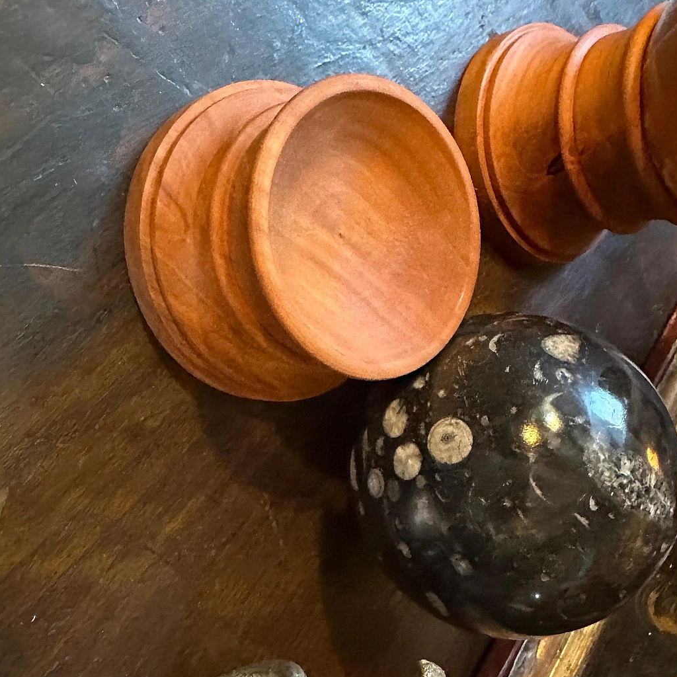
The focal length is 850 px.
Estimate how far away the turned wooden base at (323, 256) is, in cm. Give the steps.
Edges: (125, 237), (479, 237)
Actual size ~ 9.3 cm
Size in pixels = 479 - 125 = 354 px
Depth = focal length * actual size / size in pixels = 850 * 9.3 / 354 = 22.3 cm
